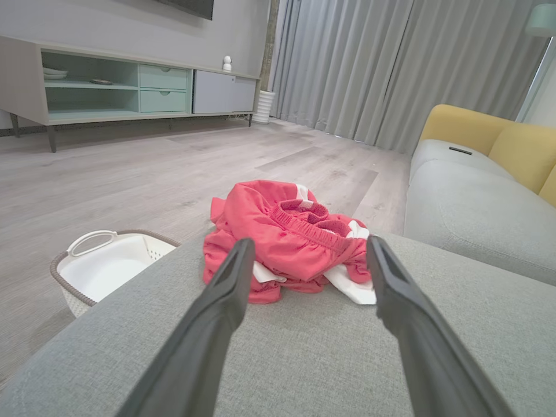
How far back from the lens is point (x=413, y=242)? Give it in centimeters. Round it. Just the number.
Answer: 49
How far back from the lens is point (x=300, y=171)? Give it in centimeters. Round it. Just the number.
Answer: 201
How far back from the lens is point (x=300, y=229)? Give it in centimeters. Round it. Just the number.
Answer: 31
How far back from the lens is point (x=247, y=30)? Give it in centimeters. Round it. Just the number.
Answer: 316
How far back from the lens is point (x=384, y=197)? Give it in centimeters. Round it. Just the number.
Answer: 183
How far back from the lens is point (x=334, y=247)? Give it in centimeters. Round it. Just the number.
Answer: 29
